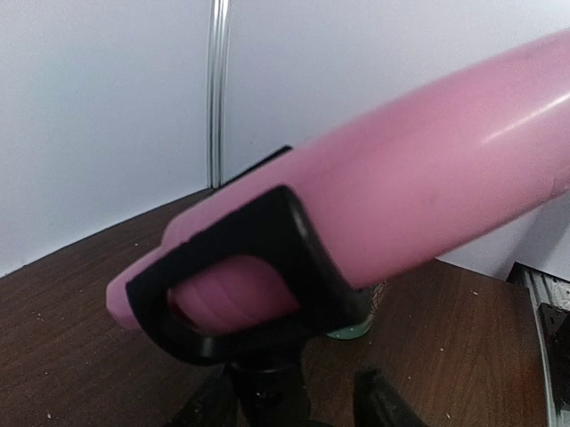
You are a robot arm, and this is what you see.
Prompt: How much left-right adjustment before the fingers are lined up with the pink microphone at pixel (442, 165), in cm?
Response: right 2.2 cm

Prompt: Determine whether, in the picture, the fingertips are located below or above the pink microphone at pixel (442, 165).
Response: below

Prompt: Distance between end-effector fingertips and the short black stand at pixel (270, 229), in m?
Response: 0.070 m

